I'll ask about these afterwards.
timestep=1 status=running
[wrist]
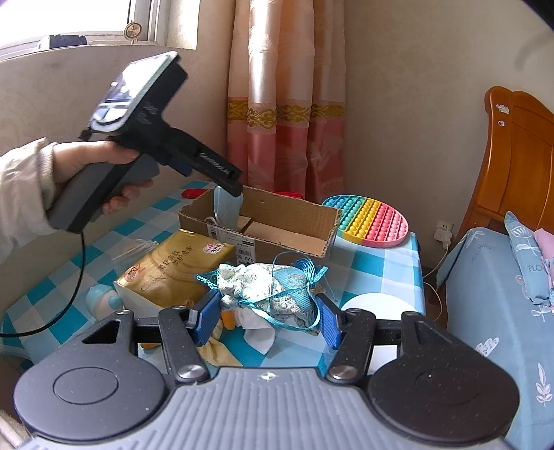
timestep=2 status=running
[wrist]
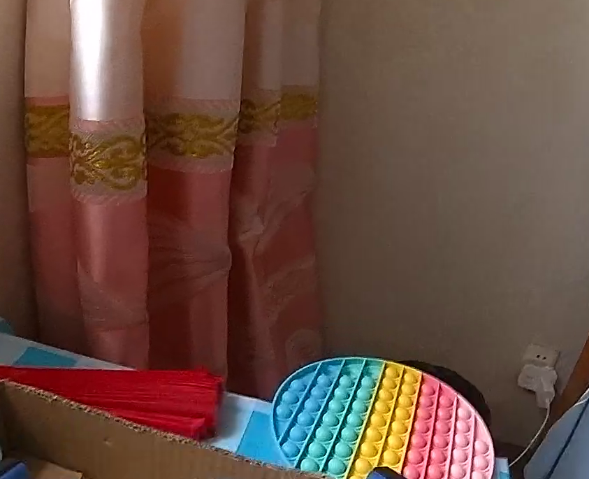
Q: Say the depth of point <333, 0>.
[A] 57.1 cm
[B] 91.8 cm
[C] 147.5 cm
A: B
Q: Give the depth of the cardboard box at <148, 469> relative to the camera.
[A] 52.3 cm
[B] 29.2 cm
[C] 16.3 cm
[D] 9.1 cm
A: B
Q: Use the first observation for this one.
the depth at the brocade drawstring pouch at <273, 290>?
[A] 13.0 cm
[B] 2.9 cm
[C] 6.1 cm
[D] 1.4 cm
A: A
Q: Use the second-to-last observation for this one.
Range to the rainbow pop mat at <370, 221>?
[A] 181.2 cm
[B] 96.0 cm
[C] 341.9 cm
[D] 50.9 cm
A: D
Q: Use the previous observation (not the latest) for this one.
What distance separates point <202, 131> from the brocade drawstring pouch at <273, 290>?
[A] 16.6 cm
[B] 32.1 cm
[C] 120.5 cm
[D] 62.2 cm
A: D
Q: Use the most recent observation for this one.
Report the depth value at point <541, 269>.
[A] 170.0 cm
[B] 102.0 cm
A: B
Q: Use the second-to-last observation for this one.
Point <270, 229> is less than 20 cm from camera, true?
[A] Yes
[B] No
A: B
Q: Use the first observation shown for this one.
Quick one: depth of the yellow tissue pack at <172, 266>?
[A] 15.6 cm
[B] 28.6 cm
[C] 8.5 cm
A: B
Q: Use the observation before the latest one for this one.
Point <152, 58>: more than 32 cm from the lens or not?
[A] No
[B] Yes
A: A
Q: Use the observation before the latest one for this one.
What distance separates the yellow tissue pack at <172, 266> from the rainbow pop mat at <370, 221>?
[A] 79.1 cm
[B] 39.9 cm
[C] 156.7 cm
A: B
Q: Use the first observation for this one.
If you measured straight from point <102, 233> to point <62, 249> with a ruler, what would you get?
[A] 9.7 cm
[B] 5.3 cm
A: A
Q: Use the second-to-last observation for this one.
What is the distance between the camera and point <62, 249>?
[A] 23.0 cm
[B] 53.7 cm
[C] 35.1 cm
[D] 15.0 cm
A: C
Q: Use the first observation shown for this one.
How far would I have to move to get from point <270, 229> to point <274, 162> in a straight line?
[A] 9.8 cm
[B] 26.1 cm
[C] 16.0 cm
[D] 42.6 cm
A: B
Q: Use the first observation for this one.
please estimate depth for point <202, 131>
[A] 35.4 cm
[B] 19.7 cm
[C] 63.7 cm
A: C
